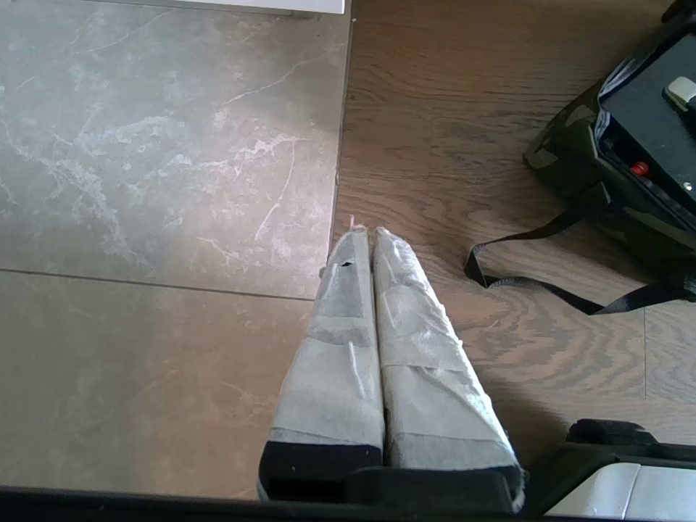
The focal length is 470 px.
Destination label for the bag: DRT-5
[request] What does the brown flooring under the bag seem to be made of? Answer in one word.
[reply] Wood
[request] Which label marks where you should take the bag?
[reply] Label DRT-5
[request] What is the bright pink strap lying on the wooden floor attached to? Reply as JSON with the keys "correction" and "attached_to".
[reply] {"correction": "the strap is black, not bright pink", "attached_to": "a camouflage-patterned bag"}
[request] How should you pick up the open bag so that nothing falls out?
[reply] Keep it upright and lift gently.
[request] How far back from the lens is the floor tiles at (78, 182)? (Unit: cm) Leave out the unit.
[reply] 64.2
